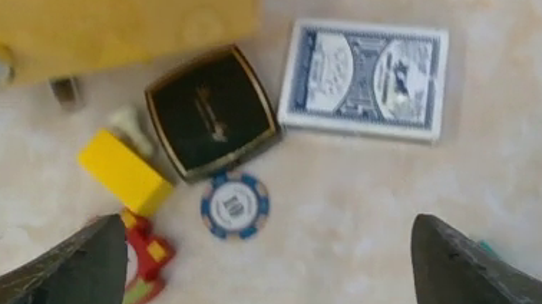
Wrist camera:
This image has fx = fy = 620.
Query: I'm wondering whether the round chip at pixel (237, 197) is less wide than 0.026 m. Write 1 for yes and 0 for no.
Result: 0
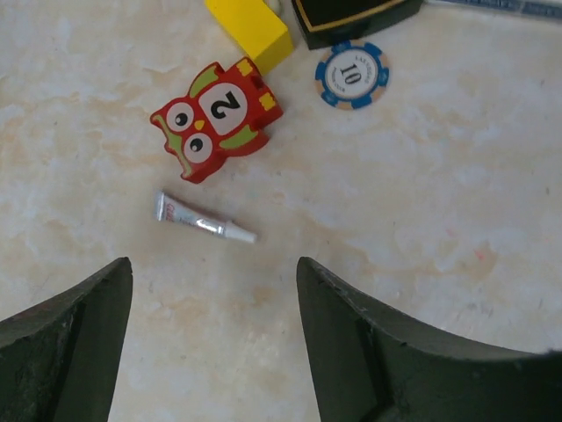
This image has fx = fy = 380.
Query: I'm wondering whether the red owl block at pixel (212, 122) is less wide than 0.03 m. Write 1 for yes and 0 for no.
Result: 0
